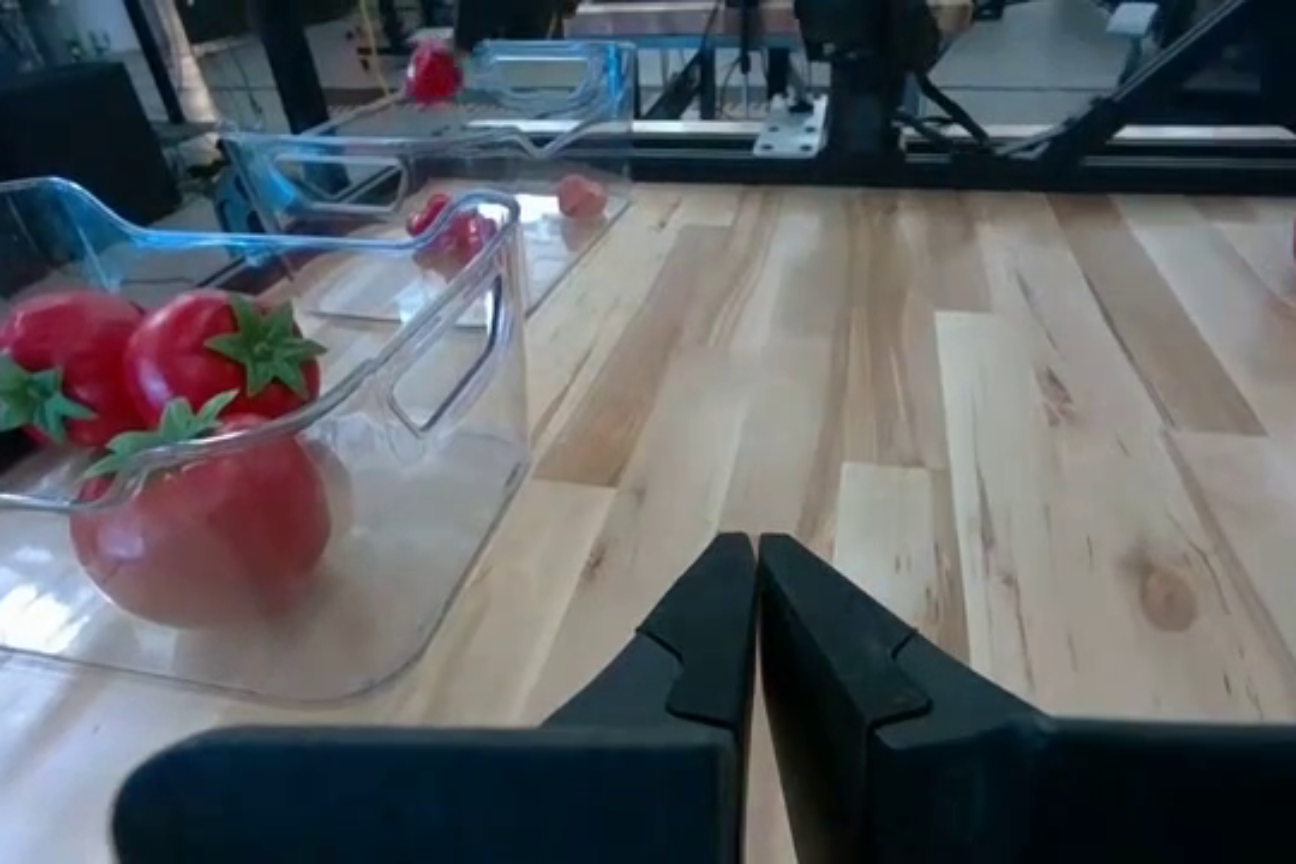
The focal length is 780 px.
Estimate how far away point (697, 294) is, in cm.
45.6
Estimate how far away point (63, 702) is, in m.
0.238
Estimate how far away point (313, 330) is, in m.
0.433
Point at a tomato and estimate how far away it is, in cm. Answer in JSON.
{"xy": [51, 356], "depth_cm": 30.9}
